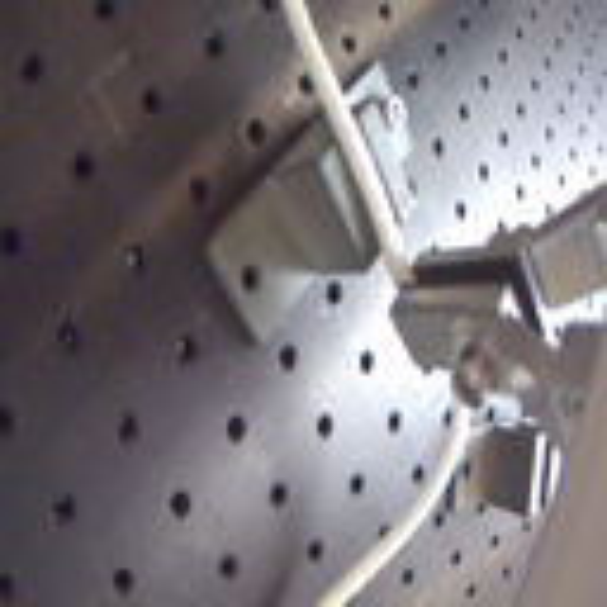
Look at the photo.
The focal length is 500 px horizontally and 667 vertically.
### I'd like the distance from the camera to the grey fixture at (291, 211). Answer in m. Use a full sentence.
Along the camera's viewing axis, the grey fixture at (291, 211) is 0.153 m out.

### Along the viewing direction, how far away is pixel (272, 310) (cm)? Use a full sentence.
In camera coordinates, pixel (272, 310) has a depth of 15.2 cm.

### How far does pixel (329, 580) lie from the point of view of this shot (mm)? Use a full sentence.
The estimated depth of pixel (329, 580) from the camera is 177 mm.

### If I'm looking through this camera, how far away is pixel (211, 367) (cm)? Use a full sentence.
From where the picture was taken, pixel (211, 367) is about 14.6 cm away.

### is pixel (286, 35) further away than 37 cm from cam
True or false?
false

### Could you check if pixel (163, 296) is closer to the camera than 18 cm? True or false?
true

